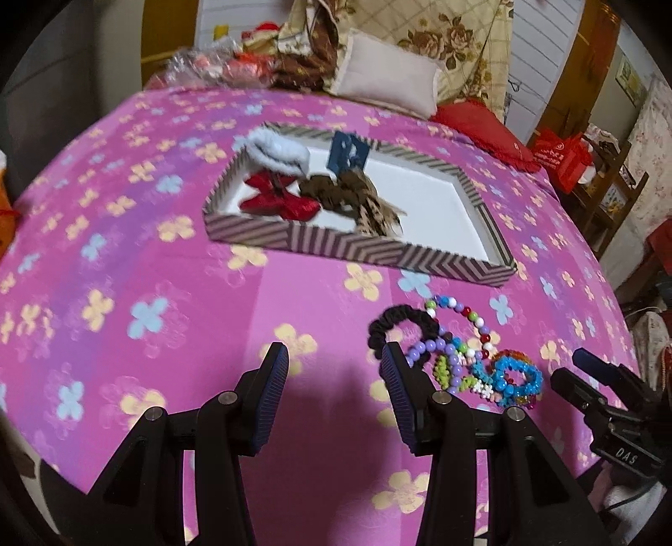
Quick one: point (318, 147) nearer the lens than the red bow at pixel (279, 198)?
=> No
What's the range from the camera to the white fluffy scrunchie at pixel (277, 153) in meters? Just the number.
=> 0.267
i need the depth for the black scrunchie at pixel (403, 326)
Report lengths in meters. Just the number.
=> 0.213
What's the distance between the red bow at pixel (279, 198) and the white fluffy scrunchie at pixel (277, 153) in meters? Just the number.
=> 0.067
Distance from camera: which is greater, the blue card at pixel (349, 153) or the striped tray at pixel (294, 242)?
=> blue card
Need to know how much deeper point (451, 190) is than point (305, 362). Report lengths in meters. Just the number.
=> 0.200
What's the range from the camera to point (236, 284) in meters? Just the number.
=> 0.205
